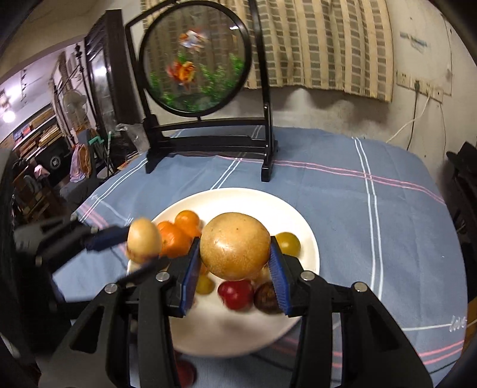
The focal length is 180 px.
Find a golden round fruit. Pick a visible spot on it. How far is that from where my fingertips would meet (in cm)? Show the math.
Where the fingertips would meet: pixel (237, 245), depth ≈ 12.9 cm
Golden round fruit: pixel (234, 240), depth ≈ 9.9 cm
Forward = object depth - fingertip depth = 9.9 - 12.9 = -3.0 cm
Right of the fingertips ≈ -0.2 cm
Down from the fingertips ≈ -1.1 cm
Distance = √(forward² + right² + down²) = √((-3.0)² + (-0.2)² + (-1.1)²) = 3.2 cm
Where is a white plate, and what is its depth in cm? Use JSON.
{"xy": [212, 330], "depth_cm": 16.4}
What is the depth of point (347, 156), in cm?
36.3
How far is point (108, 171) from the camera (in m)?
1.51
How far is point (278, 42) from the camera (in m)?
0.61
